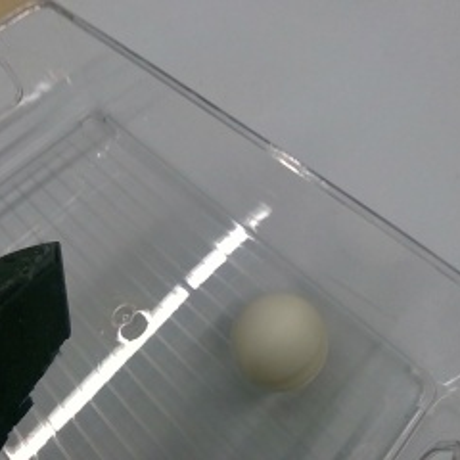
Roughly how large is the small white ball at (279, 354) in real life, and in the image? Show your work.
Actual size ≈ 4.2 cm
Edges: (279, 294), (279, 390)
Size in the image = 390 - 294 = 96 px
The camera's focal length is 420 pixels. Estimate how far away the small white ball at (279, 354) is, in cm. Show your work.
Distance = focal length * actual size / size in the image = 420 * 4.2 / 96 = 18.4 cm
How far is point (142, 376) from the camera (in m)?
0.200
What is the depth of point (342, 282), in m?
0.217
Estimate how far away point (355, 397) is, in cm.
18.9
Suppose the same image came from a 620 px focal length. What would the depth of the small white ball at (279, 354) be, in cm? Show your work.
Distance = focal length * actual size / size in the image = 620 * 4.2 / 96 = 27.1 cm
